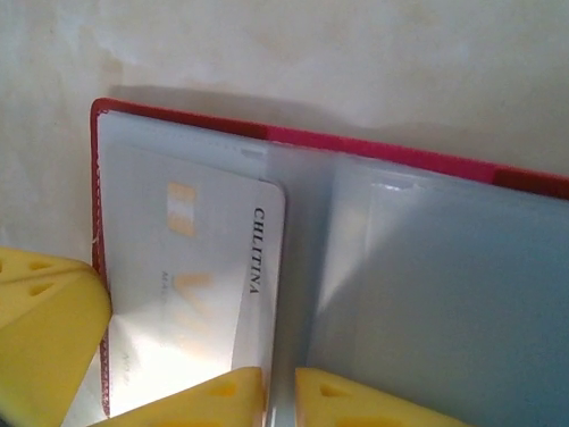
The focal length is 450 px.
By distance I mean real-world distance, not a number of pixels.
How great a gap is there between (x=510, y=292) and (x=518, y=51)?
3.6 cm

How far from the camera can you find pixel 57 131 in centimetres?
14.2

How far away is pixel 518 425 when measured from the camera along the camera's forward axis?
7.1 cm

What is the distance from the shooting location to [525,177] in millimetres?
67

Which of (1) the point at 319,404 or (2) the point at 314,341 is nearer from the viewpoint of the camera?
(1) the point at 319,404

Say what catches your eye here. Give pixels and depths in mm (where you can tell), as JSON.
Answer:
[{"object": "clear sleeve", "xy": [459, 285]}, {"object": "card", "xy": [199, 273], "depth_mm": 106}]

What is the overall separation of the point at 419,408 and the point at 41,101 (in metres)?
0.143

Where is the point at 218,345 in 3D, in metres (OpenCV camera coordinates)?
(-0.016, 0.032, 0.106)

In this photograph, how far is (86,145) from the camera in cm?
13.4

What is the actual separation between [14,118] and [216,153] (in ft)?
0.340

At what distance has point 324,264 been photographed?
89 millimetres

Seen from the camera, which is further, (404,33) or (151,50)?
(151,50)

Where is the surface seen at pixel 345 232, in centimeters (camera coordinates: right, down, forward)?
(1.2, 0.4, 8.5)

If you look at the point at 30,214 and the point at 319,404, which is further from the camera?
the point at 30,214

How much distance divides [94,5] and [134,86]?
1.06 inches

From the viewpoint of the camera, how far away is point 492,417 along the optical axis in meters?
0.074

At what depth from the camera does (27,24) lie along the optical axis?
142 mm

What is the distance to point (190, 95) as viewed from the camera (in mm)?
106
